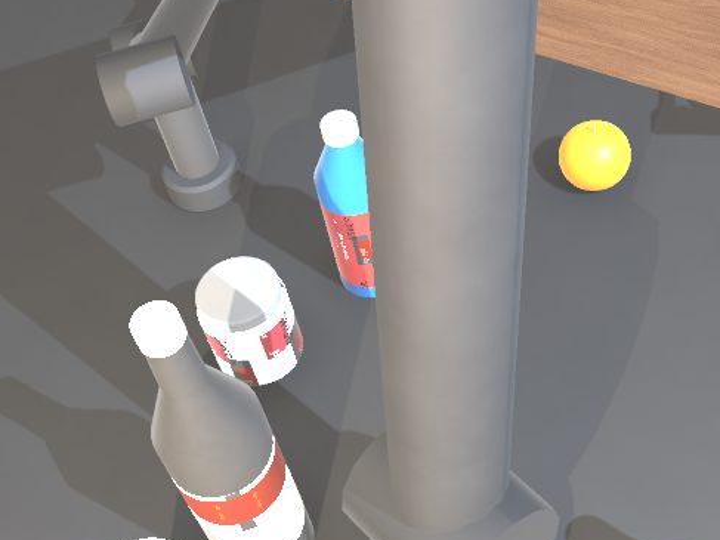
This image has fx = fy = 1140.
point (346, 187) vs point (277, 215) farther: Point (277, 215).
distance from camera to the bottle at (346, 200): 0.938 m.
point (108, 181) observed depth: 1.191 m.
3D dist the bottle at (346, 200) to point (346, 187): 0.012 m.
viewer distance to point (222, 85): 1.258 m.
sensor-to-point (247, 339) distance: 0.939 m.
sensor-to-point (274, 474) distance: 0.787 m.
